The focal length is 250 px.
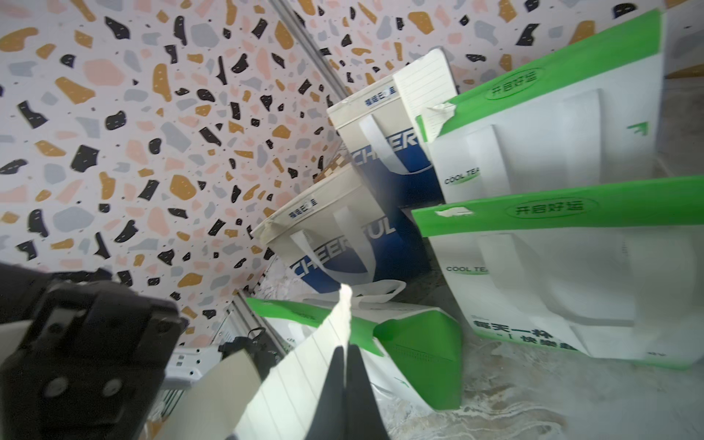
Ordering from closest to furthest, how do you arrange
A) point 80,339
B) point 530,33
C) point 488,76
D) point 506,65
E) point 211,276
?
point 80,339, point 530,33, point 506,65, point 488,76, point 211,276

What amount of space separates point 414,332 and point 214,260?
68.7 centimetres

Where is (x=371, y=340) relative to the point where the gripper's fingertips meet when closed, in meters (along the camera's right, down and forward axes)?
(0.019, 0.040, 0.100)

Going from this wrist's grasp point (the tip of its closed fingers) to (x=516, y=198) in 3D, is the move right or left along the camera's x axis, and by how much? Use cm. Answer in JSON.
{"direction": "right", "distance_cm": 12.4}

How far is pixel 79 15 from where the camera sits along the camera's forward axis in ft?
1.591

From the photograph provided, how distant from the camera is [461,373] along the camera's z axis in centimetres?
35.7

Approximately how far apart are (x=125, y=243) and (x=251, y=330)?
0.374 metres

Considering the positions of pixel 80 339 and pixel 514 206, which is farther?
pixel 514 206

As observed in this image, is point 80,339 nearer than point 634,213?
Yes

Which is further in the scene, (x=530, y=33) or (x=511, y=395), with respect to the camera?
(x=530, y=33)

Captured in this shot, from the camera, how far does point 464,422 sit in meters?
0.346

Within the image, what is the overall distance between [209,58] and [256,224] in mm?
443

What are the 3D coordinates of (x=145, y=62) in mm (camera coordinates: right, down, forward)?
(-459, -331, 559)

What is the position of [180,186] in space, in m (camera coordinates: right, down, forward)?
(-0.444, -0.079, 0.656)

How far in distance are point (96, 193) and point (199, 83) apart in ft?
1.110

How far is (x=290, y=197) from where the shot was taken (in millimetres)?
869

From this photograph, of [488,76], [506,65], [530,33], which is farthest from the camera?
[488,76]

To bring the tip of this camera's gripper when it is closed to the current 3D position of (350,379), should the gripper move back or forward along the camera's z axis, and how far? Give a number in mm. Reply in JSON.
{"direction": "back", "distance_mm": 21}

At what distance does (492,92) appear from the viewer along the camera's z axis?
25.7 centimetres

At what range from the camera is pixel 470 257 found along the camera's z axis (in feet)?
0.780

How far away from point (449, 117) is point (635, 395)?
35.2 cm

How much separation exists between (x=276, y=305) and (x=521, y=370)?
0.337 metres

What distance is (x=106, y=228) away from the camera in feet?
1.914

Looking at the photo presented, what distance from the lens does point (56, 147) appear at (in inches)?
19.98

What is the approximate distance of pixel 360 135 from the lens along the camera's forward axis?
431 millimetres

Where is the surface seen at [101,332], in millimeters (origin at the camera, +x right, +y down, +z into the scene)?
(-135, 58, 135)

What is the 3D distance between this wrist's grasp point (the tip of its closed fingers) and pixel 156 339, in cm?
12.9
